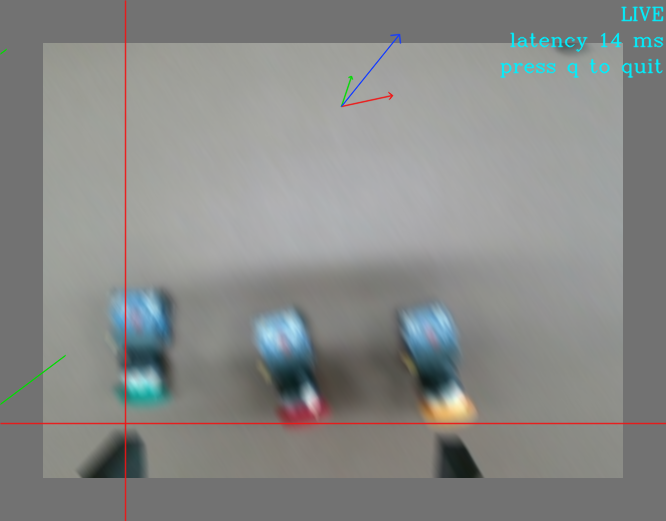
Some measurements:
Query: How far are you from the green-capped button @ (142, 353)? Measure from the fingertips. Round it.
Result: About 23 centimetres
